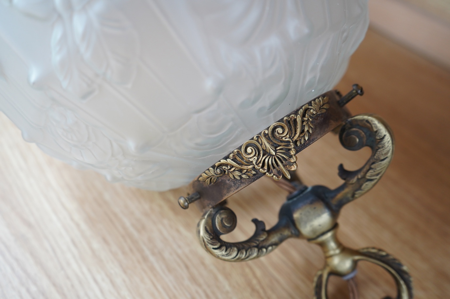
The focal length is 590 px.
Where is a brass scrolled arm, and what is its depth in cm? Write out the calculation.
Location: (243, 248)
Edge pixels: (197, 232), (297, 234)
Apparent size = √((297 - 197)² + (234 - 232)²) = 100 px
True size ≈ 5.0 cm
Distance = focal length · true size / apparent size = 590 · 5.0 / 100 = 29.5 cm
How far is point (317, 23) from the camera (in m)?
0.26
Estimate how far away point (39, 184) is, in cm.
38.7
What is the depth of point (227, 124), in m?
0.26
